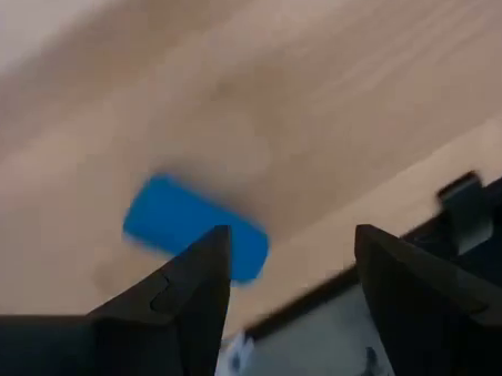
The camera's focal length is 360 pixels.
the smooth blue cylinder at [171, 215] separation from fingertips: 0.070 metres
